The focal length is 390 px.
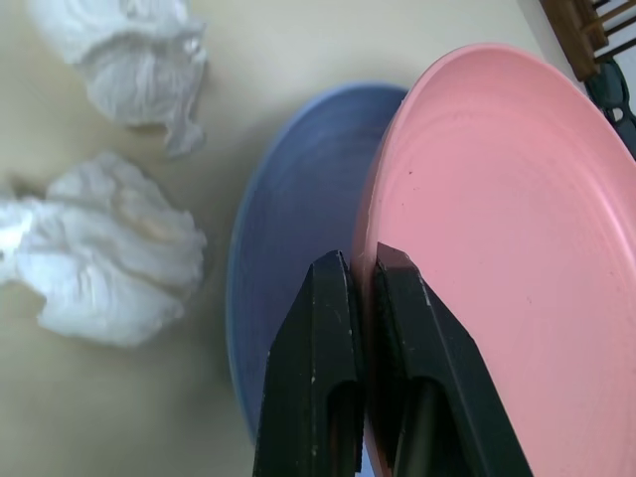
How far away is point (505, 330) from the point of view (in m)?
0.14

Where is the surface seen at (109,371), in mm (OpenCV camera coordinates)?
(-58, 38, 111)

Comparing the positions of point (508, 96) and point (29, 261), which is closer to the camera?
point (29, 261)

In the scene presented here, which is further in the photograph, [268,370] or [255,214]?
[255,214]

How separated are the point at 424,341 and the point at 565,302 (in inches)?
5.58

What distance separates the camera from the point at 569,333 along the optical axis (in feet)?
0.54

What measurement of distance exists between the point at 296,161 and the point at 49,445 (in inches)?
4.57

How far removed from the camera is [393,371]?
6.3 centimetres

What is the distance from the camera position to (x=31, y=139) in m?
0.12

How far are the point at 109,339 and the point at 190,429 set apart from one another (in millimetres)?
36

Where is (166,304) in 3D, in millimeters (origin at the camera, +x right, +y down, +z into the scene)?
(-43, 20, 116)

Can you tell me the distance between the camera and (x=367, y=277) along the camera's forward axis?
8.0 centimetres

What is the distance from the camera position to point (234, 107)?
0.526 ft

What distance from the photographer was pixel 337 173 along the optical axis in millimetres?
169

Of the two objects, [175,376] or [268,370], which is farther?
[175,376]

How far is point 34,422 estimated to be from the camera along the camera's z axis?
0.10 m

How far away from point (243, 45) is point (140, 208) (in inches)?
3.76

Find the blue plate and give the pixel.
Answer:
(288, 248)
